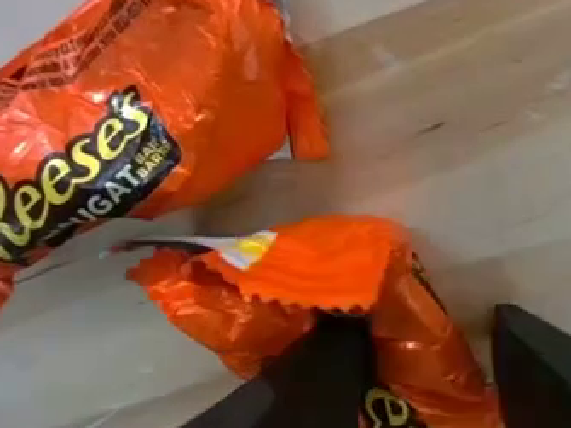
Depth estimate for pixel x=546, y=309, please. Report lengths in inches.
Looks like 3.7 inches.
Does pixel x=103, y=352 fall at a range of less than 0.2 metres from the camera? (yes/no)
yes
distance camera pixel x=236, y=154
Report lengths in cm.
Somewhere near 7.8 centimetres.
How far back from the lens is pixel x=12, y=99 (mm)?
I'd say 79 millimetres.
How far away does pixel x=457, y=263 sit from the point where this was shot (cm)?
Its depth is about 9.4 centimetres.
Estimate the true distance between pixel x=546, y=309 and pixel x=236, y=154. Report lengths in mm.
I'd say 62 millimetres.
